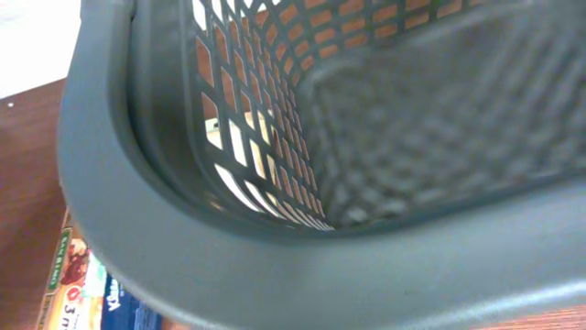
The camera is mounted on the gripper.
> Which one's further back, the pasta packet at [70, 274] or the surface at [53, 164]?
The surface at [53, 164].
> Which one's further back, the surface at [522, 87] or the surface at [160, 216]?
The surface at [522, 87].
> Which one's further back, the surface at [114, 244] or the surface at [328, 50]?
The surface at [328, 50].
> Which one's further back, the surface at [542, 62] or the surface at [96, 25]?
The surface at [542, 62].
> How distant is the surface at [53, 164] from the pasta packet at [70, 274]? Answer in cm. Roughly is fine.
Around 22 centimeters.
